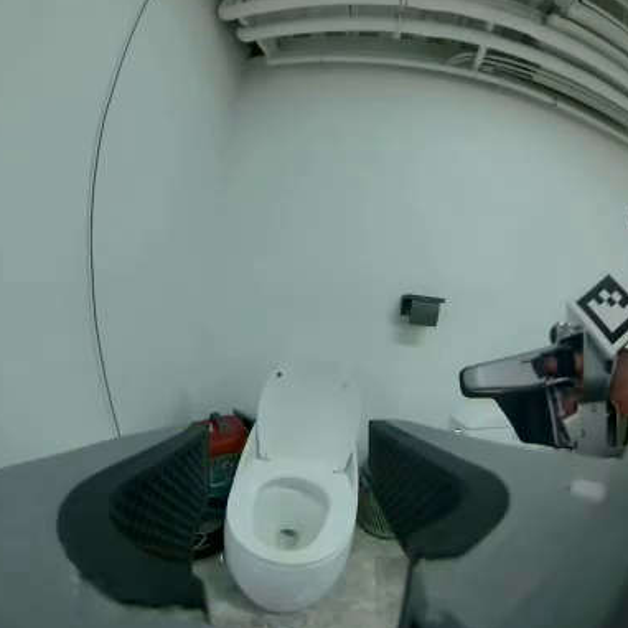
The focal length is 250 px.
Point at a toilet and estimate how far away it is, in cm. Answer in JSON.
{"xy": [290, 503], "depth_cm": 77.5}
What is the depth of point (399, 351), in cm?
117.0
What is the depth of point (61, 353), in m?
0.553
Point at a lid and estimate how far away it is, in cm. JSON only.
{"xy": [310, 401], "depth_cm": 90.4}
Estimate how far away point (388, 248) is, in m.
1.190
